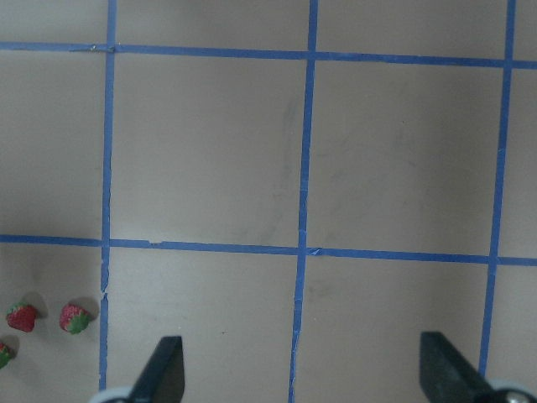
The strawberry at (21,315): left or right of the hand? Left, judging by the image.
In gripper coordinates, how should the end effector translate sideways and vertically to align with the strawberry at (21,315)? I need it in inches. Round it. Go 12 in to the left and 4 in down.
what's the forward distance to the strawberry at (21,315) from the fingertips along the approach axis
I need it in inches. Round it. Roughly 12 in ahead of the tips.
